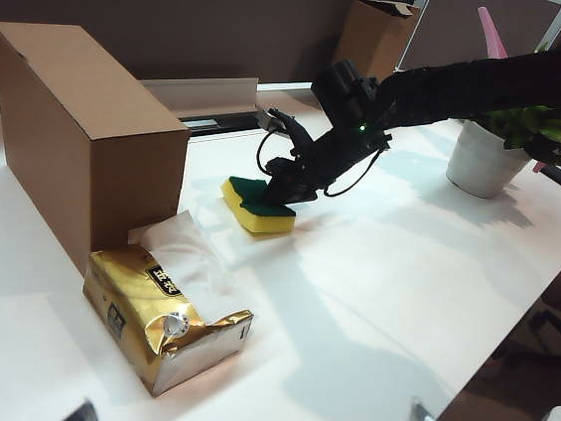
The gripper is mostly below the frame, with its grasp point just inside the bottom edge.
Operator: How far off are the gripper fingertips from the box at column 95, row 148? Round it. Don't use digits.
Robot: Thirty-three centimetres
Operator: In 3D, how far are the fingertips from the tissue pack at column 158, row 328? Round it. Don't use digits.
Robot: Thirty-one centimetres
